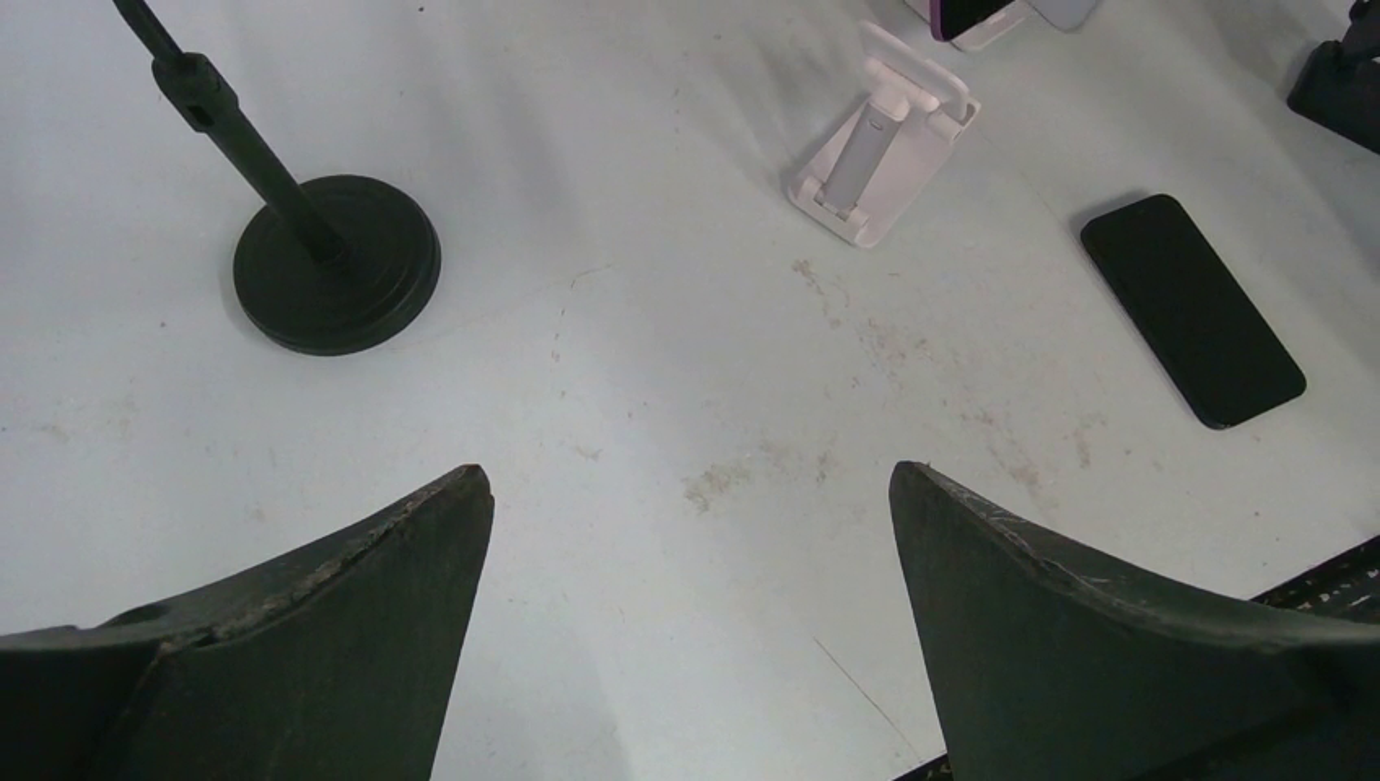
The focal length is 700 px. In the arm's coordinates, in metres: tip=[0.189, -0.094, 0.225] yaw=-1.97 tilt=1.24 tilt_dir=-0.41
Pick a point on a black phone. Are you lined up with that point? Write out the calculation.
Black phone: at (1234, 370)
Going straight down, the gripper lands at: (672, 578)
Offset right in the picture ≈ 0.330 m
Offset up in the picture ≈ 0.116 m
Picture right, in the arm's axes = (cos(yaw), sin(yaw)) = (cos(-1.97), sin(-1.97)) = (-0.389, -0.921)
Picture up, in the arm's axes = (-sin(yaw), cos(yaw)) = (0.921, -0.389)
Move = offset right · picture right + offset up · picture up = 0.330 · (-0.389, -0.921) + 0.116 · (0.921, -0.389) = (-0.022, -0.349) m
Goal = tip + move = (0.189, -0.094) + (-0.022, -0.349) = (0.167, -0.443) m
Distance to move = √((-0.022)² + (-0.349)²) = 0.350 m
Lined up (within 0.02 m)? 0.350 ≥ 0.02, so no
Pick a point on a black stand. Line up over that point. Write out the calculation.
Black stand: at (337, 253)
Going straight down, the gripper lands at: (672, 578)
Offset right in the picture ≈ -0.190 m
Offset up in the picture ≈ 0.175 m
Picture right, in the arm's axes = (cos(yaw), sin(yaw)) = (cos(-1.97), sin(-1.97)) = (-0.389, -0.921)
Picture up, in the arm's axes = (-sin(yaw), cos(yaw)) = (0.921, -0.389)
Move = offset right · picture right + offset up · picture up = -0.190 · (-0.389, -0.921) + 0.175 · (0.921, -0.389) = (0.235, 0.107) m
Goal = tip + move = (0.189, -0.094) + (0.235, 0.107) = (0.424, 0.013) m
Distance to move = √(0.235² + 0.107²) = 0.258 m
Lined up already (within 0.02 m)? 0.258 ≥ 0.02, so no
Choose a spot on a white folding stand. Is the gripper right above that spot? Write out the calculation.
White folding stand: at (855, 187)
Going straight down, the gripper lands at: (672, 578)
Offset right in the picture ≈ 0.103 m
Offset up in the picture ≈ 0.214 m
Picture right, in the arm's axes = (cos(yaw), sin(yaw)) = (cos(-1.97), sin(-1.97)) = (-0.389, -0.921)
Picture up, in the arm's axes = (-sin(yaw), cos(yaw)) = (0.921, -0.389)
Move = offset right · picture right + offset up · picture up = 0.103 · (-0.389, -0.921) + 0.214 · (0.921, -0.389) = (0.157, -0.178) m
Goal = tip + move = (0.189, -0.094) + (0.157, -0.178) = (0.346, -0.272) m
Distance to move = √(0.157² + (-0.178)²) = 0.237 m
Lined up (within 0.02 m)? 0.237 ≥ 0.02, so no
